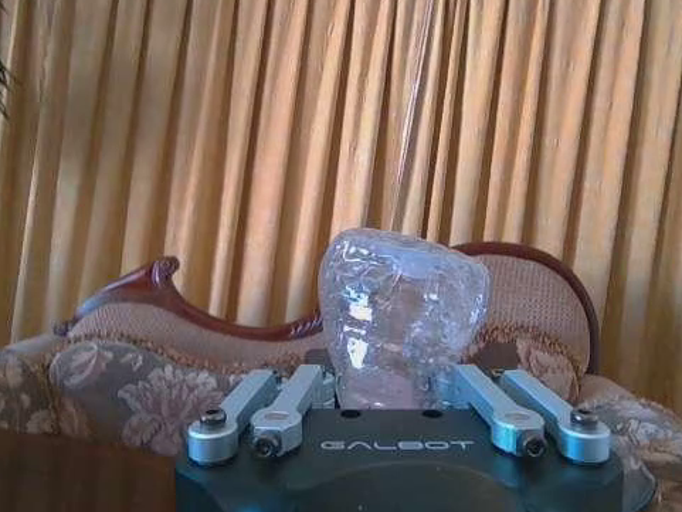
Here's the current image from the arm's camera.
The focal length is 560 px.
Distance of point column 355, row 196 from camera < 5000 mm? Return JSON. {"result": true}
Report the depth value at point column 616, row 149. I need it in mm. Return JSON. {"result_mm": 2172}
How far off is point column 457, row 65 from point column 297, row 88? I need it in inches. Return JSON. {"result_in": 26.1}
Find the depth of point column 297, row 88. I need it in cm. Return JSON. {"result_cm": 227.0}
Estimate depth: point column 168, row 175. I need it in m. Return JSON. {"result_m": 2.371}
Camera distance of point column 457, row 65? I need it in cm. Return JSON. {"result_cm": 222.2}
